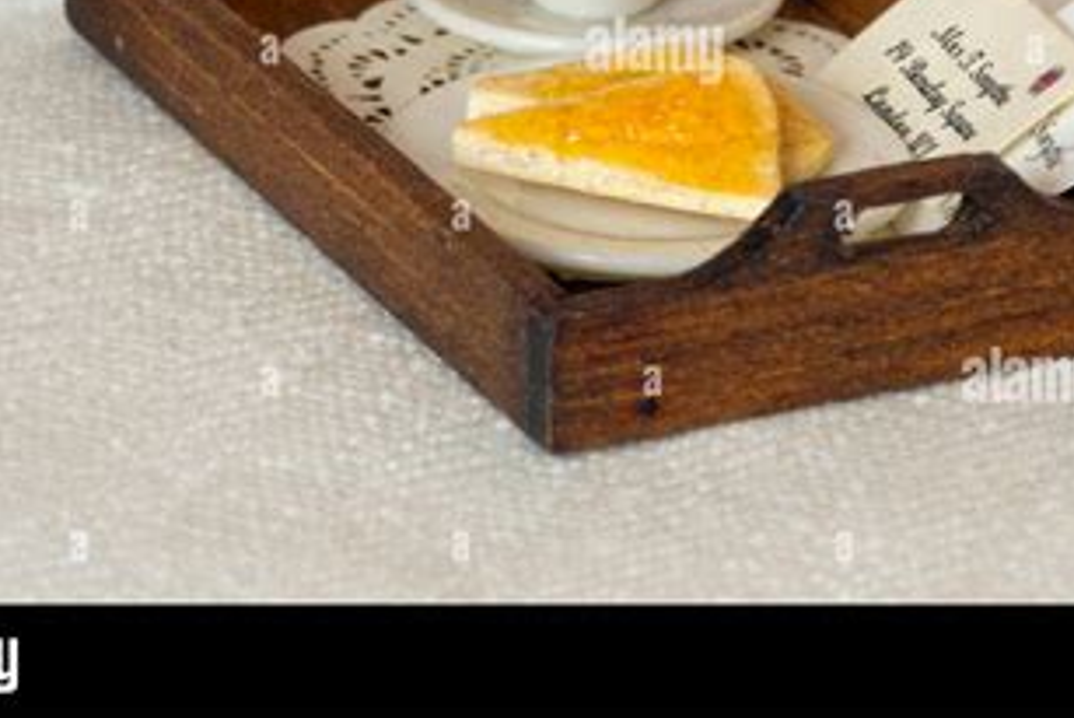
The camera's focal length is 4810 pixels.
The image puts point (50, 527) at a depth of 16.7 centimeters.
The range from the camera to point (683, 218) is 18.0 centimeters.
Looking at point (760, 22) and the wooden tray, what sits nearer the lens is the wooden tray.
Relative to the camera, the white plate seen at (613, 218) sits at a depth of 17.9 centimeters.
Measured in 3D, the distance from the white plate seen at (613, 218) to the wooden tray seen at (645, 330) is 1.0 centimeters.
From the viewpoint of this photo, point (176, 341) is 17.9 centimeters away.
